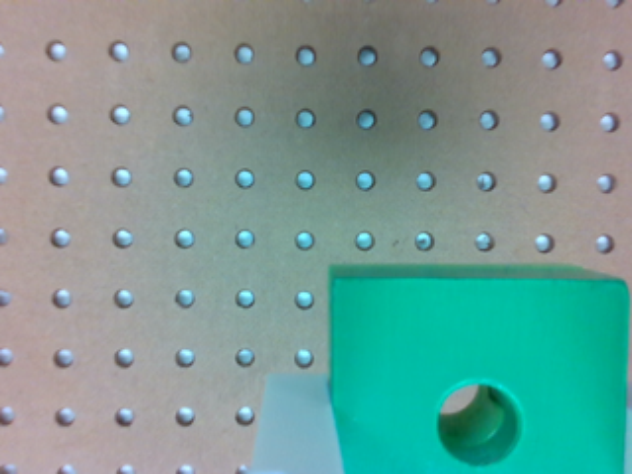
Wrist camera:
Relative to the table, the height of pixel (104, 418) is 0 cm.
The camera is 25 cm above the table.
